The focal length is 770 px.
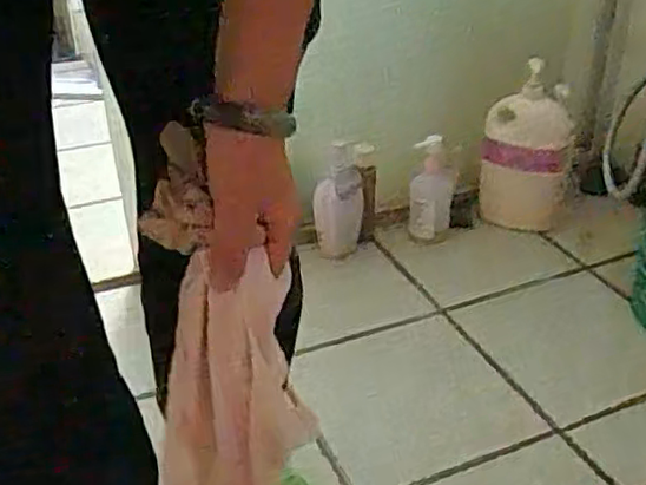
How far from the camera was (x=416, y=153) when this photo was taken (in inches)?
53.29

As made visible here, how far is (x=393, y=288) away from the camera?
1318mm

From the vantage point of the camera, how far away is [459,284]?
1472 millimetres

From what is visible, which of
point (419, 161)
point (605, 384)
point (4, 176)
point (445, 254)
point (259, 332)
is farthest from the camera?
point (445, 254)

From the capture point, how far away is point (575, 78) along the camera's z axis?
5.020 feet

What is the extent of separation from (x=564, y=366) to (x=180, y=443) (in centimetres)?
91.3

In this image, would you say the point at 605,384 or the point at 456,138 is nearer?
the point at 605,384

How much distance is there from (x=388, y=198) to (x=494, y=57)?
31.9 centimetres

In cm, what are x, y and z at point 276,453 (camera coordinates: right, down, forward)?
(-3.1, 14.2, 51.5)

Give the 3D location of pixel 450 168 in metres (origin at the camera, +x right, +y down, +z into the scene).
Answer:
(0.232, -0.134, 1.387)

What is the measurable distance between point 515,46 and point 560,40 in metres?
0.12

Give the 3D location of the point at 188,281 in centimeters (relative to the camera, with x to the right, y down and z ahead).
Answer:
(-9.0, 2.6, 51.4)

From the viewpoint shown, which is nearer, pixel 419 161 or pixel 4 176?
pixel 4 176

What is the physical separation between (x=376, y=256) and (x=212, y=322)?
34.11 inches

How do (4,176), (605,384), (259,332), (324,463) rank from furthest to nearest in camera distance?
1. (605,384)
2. (324,463)
3. (4,176)
4. (259,332)

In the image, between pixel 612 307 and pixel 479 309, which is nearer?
pixel 612 307

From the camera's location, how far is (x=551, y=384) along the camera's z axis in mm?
1291

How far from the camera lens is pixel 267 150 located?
0.49m

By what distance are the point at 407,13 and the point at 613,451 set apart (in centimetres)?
78.2

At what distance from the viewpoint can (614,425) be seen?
0.98 meters

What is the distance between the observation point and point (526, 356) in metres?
1.34

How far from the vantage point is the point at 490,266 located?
1454 mm

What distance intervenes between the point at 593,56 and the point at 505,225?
0.39 m
